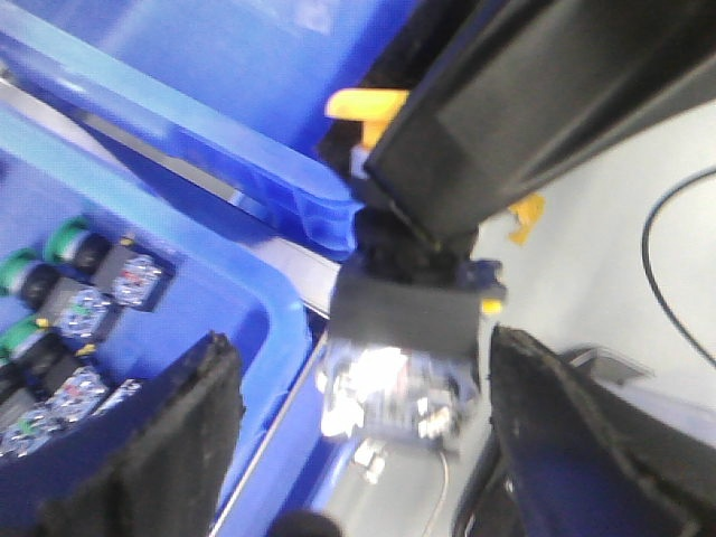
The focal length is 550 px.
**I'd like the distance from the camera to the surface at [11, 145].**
Approx. 25.0 cm

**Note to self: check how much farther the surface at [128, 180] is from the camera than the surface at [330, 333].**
Approx. 12.5 cm

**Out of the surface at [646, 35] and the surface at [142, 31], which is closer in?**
The surface at [646, 35]

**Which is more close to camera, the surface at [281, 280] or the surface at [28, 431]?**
The surface at [281, 280]

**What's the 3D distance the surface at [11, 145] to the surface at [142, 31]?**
Approx. 23.8 cm

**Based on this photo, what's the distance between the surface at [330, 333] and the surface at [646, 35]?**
Approx. 8.2 cm

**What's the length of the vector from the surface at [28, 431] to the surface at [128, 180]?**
Approx. 20.8 cm

